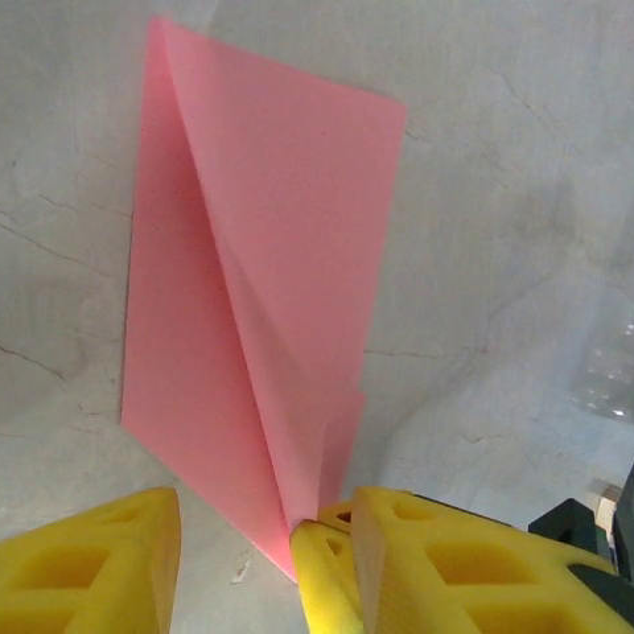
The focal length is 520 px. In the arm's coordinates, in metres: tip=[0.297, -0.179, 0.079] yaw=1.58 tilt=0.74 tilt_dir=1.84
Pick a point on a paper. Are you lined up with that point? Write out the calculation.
Paper: at (266, 171)
Spot straight below the gripper: (112, 406)
Error right in the image ≈ 0.051 m
Error up in the image ≈ 0.060 m
Image right, in the arm's axes = (cos(yaw), sin(yaw)) = (cos(1.58), sin(1.58)) = (-0.009, 1.000)
Image up, in the arm's axes = (-sin(yaw), cos(yaw)) = (-1.000, -0.009)
Move = error right * image right + error up * image up = 0.051 * (-0.009, 1.000) + 0.060 * (-1.000, -0.009) = (-0.060, 0.050) m
Target = tip + move = (0.297, -0.179) + (-0.060, 0.050) = (0.237, -0.129) m
Distance to move = sqrt((-0.060)^2 + 0.050^2) = 0.078 m
Lined up (within 0.02 m)? 0.078 >= 0.02, so no
